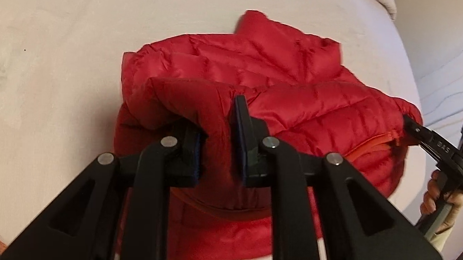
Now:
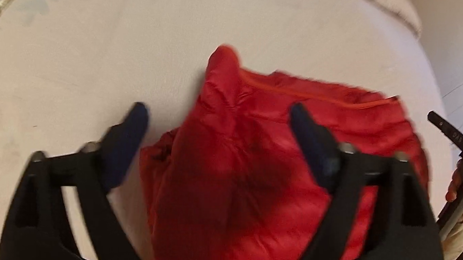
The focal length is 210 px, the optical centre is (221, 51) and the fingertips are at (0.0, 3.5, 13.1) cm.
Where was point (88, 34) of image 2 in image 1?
out of view
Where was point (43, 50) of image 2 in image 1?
out of view
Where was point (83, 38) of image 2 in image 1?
out of view
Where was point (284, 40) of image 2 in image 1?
out of view
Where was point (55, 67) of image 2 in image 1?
[50, 0]
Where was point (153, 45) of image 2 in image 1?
out of view
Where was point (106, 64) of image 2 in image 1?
out of view
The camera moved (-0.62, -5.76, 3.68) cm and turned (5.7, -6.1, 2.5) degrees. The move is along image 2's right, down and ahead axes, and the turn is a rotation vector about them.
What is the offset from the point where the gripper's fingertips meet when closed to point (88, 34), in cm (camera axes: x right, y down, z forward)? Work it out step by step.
Same point in image 1: out of view, so can't triangulate
Depth ≈ 24.2 cm
Right of the camera ≈ -18.1 cm
Down from the camera ≈ -2.3 cm
Offset = (right, down, depth) - fingertips = (-18.1, -2.3, 24.2) - (0.0, 3.5, 13.1) = (-18.1, -5.8, 11.1) cm
Is that point where the fingertips would close? no
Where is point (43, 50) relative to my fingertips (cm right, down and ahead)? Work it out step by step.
Same point in image 1: out of view, so can't triangulate
Depth ≈ 20.7 cm
Right of the camera ≈ -24.2 cm
Down from the camera ≈ -0.1 cm
Offset = (right, down, depth) - fingertips = (-24.2, -0.1, 20.7) - (0.0, 3.5, 13.1) = (-24.2, -3.6, 7.6) cm
Is that point where the fingertips would close? no
